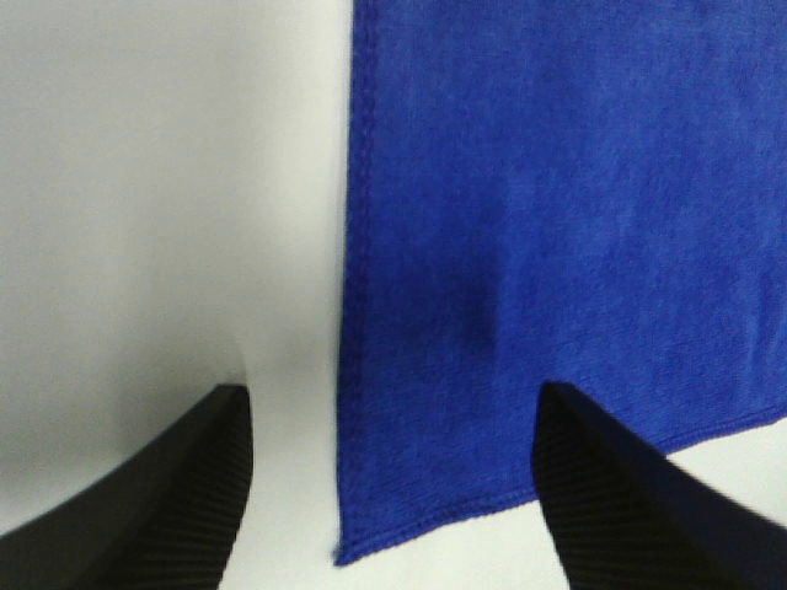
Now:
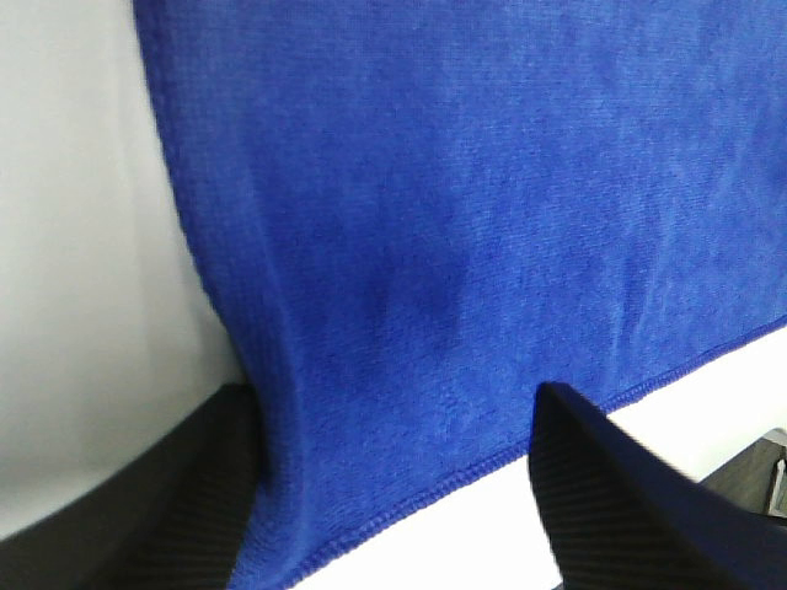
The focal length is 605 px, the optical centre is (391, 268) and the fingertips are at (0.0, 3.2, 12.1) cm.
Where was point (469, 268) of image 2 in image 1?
[611, 262]
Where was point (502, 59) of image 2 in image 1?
[648, 70]
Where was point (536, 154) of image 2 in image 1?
[677, 159]
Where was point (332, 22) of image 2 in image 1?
[509, 34]
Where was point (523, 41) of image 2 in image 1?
[667, 54]
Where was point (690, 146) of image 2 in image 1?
out of view
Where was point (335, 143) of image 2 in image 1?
[503, 136]
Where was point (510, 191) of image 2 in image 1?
[652, 192]
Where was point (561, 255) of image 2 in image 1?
[698, 260]
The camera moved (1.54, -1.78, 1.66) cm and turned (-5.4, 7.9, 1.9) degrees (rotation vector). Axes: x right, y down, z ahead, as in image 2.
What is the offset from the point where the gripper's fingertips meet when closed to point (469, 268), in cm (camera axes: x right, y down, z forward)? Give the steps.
In image 1: (611, 262)
Lens distortion: small
Without the rotation = (611, 262) rotated by (5.4, -7.9, -1.9) degrees = (520, 200)
Shift in y = 200 - 268 = -68 px
Pixels from centre = 200 - 268 = -68 px
Depth = (focal length * move down - pixels from centre * move ahead) / shift = (605 * (-1.78) - (-68) * 1.66) / (-68) = (-1076.9 - (-112.88)) / (-68) = -964.02 / (-68) = 14.2 cm
Right of the camera = (x - centre x) * depth / focal length = (469 - 391) * 14.2 / 605 = 1.8 cm
Down from the camera = (y - centre y) * depth / focal length = (268 - 268) * 14.2 / 605 = 0.0 cm
From the fingertips = (right, down, depth) - fingertips = (1.8, 0.0, 14.2) - (0.0, 3.2, 12.1) = (1.8, -3.2, 2.1) cm
If I closed now, would that point be between the fingertips? no
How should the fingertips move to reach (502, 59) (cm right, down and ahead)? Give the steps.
In image 1: (648, 70)
Lens distortion: small
Without the rotation = (648, 70) rotated by (5.4, -7.9, -1.9) degrees = (554, 9)
Shift in x = 554 - 502 = 52 px
Pixels from centre = 554 - 391 = 163 px
Depth = (focal length * move right - pixels from centre * move ahead) / shift = (605 * 1.54 - 163 * 1.66) / 52 = (931.7 - 270.58) / 52 = 661.12 / 52 = 12.7 cm
Right of the camera = (x - centre x) * depth / focal length = (502 - 391) * 12.7 / 605 = 2.3 cm
Down from the camera = (y - centre y) * depth / focal length = (59 - 268) * 12.7 / 605 = -4.4 cm
From the fingertips = (right, down, depth) - fingertips = (2.3, -4.4, 12.7) - (0.0, 3.2, 12.1) = (2.3, -7.6, 0.6) cm
If I closed now, would that point be between the fingertips? no
